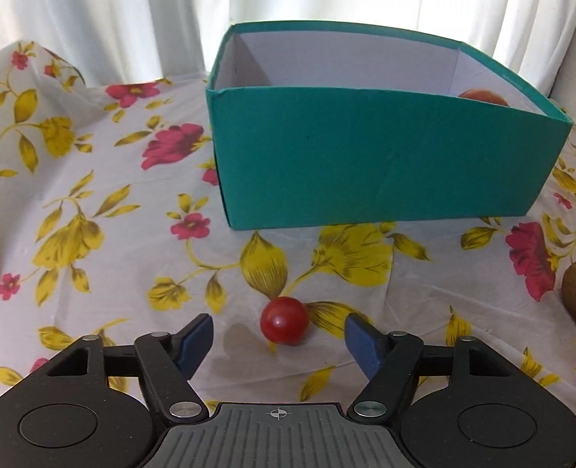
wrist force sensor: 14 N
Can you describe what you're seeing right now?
A small round red item sits between my black gripper fingers on a floral cloth, in front of an open teal box with something reddish-brown inside.

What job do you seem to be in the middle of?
Probably picking up a small red item.

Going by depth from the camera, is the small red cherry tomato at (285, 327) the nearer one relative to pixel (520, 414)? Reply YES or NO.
NO

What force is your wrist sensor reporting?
My wrist force sensor reads 14 N.

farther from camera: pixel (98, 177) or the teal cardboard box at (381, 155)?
pixel (98, 177)

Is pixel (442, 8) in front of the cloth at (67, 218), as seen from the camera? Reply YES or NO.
NO

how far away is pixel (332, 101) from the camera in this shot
0.153 metres

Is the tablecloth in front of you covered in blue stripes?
No, it has a floral pattern.

